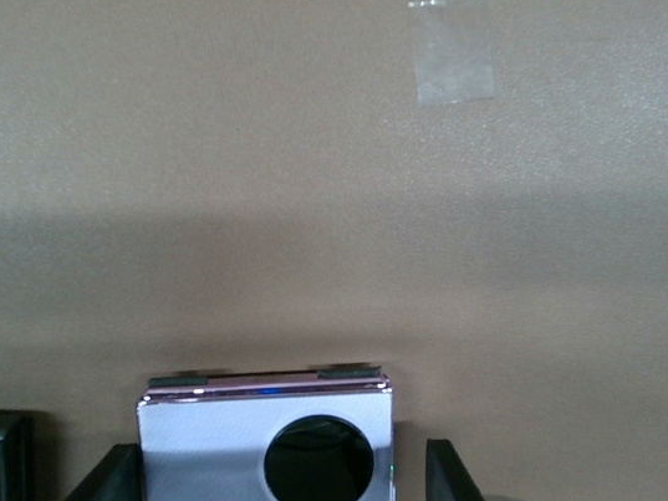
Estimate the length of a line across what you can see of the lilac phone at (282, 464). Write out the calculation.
Actual size ≈ 7.4 cm
Endpoints: (144, 464), (392, 464)
Size in the image = 392 - 144 = 248 px
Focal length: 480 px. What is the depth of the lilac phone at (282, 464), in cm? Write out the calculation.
Depth = focal length · actual size / size in the image = 480 · 7.4 / 248 = 14.3 cm
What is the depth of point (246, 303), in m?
0.149
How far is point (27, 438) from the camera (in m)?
0.146
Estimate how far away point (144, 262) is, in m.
0.144
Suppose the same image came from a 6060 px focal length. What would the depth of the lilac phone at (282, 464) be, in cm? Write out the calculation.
Depth = focal length · actual size / size in the image = 6060 · 7.4 / 248 = 180.8 cm
